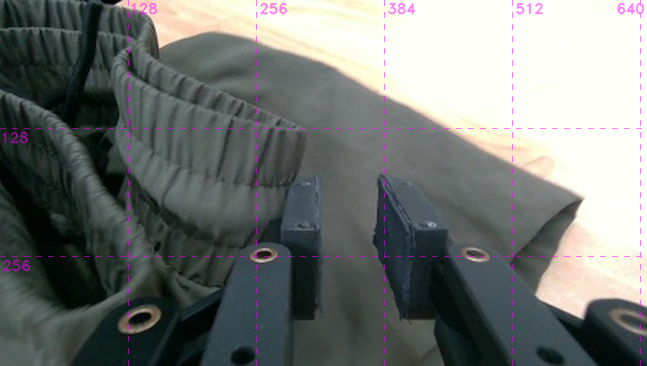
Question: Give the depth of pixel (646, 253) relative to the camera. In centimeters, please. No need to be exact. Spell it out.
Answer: thirteen centimetres

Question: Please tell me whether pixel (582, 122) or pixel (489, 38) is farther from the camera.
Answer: pixel (489, 38)

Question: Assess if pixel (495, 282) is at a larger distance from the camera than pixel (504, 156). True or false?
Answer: false

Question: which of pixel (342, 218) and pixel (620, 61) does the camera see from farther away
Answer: pixel (620, 61)

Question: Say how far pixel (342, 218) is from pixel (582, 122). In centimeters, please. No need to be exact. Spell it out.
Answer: fourteen centimetres

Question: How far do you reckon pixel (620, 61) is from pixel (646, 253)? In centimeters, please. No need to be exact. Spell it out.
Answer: twelve centimetres

